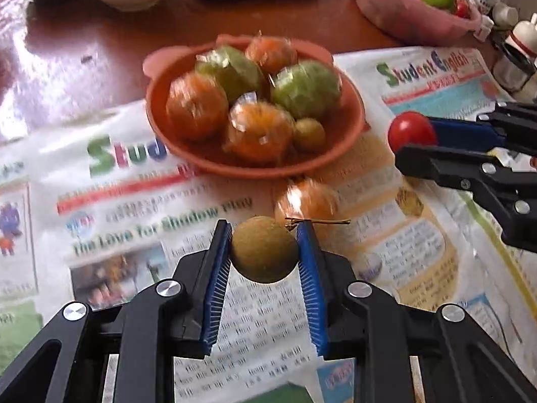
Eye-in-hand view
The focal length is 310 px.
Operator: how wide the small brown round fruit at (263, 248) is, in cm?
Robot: 2.6 centimeters
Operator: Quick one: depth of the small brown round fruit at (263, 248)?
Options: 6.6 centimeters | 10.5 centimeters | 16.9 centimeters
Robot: 10.5 centimeters
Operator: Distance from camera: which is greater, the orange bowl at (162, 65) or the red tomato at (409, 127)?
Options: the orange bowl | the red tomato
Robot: the orange bowl
